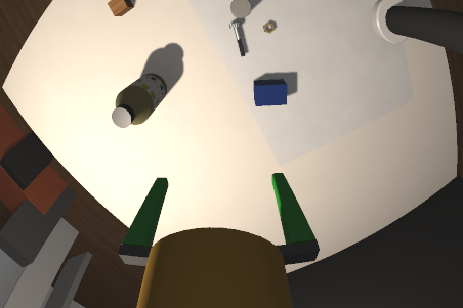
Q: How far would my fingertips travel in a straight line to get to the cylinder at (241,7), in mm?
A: 237 millimeters
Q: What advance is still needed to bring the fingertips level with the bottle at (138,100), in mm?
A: 187 millimeters
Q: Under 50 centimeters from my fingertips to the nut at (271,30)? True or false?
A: true
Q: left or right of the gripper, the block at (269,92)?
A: right
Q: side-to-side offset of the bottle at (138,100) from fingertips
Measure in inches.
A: left 4.7 inches
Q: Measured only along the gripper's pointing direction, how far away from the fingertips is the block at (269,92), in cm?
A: 25.1 centimeters
